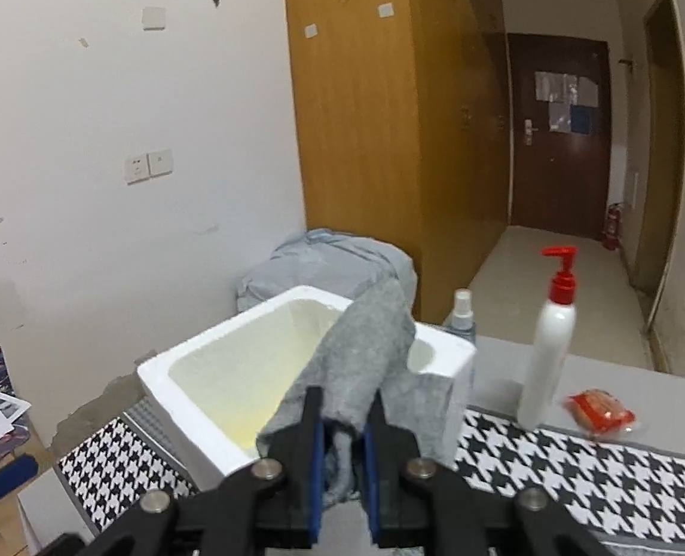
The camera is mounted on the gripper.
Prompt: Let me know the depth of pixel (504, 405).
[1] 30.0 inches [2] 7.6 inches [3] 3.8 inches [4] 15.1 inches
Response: [4] 15.1 inches

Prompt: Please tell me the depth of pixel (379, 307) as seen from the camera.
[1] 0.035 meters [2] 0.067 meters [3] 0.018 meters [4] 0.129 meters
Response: [4] 0.129 meters

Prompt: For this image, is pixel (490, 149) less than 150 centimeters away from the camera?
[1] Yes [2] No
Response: [2] No

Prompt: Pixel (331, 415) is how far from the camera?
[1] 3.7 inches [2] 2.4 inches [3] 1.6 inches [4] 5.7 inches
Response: [1] 3.7 inches

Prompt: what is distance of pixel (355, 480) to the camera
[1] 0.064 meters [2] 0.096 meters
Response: [2] 0.096 meters

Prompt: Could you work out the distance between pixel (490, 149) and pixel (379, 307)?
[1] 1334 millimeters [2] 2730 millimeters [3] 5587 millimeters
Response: [2] 2730 millimeters

